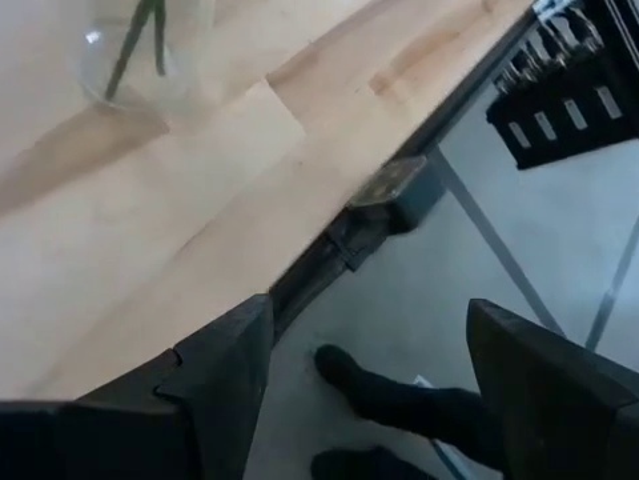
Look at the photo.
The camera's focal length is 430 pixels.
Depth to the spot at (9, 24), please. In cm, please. 21 cm
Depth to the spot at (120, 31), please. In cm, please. 23 cm
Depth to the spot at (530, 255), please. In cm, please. 176 cm
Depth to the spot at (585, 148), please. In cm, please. 60 cm
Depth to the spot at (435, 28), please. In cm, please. 36 cm
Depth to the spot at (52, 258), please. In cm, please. 21 cm
